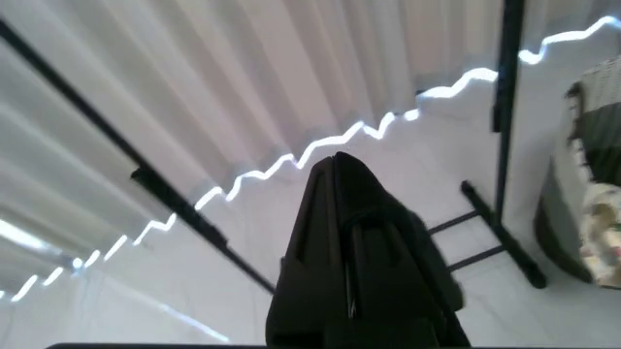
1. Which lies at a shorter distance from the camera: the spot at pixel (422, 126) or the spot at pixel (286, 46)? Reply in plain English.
Between the spot at pixel (422, 126) and the spot at pixel (286, 46), the lens is nearest to the spot at pixel (286, 46).
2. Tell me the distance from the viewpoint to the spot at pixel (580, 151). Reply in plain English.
The range from the camera to the spot at pixel (580, 151) is 2.0ft.
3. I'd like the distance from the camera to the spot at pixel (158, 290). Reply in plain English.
From the look of it, the spot at pixel (158, 290) is 4.4ft from the camera.
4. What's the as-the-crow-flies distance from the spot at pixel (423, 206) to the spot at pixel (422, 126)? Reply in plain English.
The spot at pixel (422, 126) lies at a distance from the spot at pixel (423, 206) of about 1.4ft.
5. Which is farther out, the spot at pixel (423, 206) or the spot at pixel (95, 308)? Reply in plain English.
Between the spot at pixel (423, 206) and the spot at pixel (95, 308), the one lying at greater depth is the spot at pixel (95, 308).
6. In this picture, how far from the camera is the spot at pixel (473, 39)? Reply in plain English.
From the viewpoint of this photo, the spot at pixel (473, 39) is 4.5ft away.
